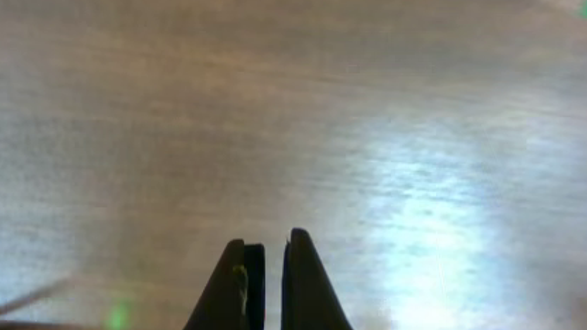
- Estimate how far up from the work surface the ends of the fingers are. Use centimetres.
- The drop is 14.8 cm.
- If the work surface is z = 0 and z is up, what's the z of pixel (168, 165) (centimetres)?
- Its height is 0.0 cm.
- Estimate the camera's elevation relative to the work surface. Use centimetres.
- It's 21.6 cm up.
